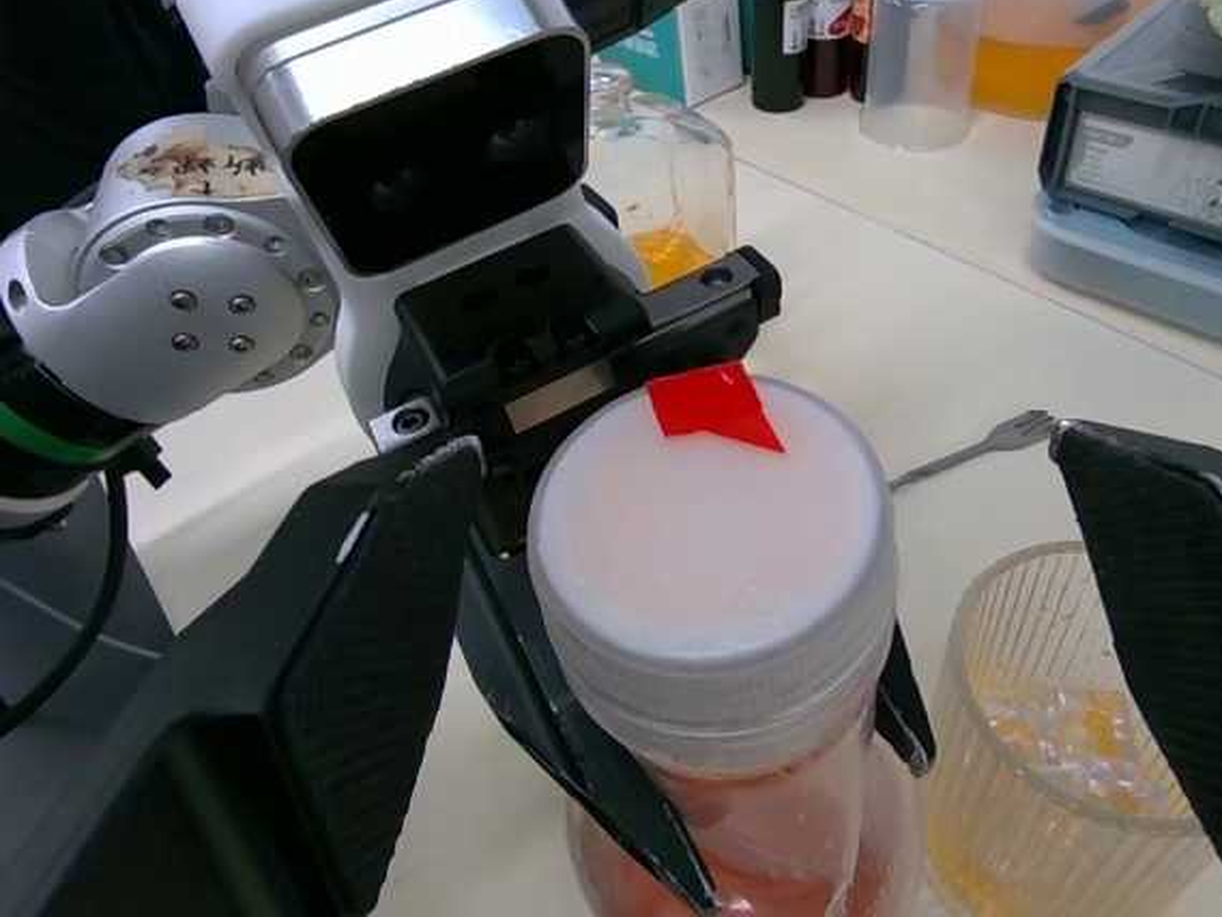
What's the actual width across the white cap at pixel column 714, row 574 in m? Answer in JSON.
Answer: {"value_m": 0.037}
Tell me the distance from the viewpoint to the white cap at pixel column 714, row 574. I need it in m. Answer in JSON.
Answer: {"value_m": 0.085}
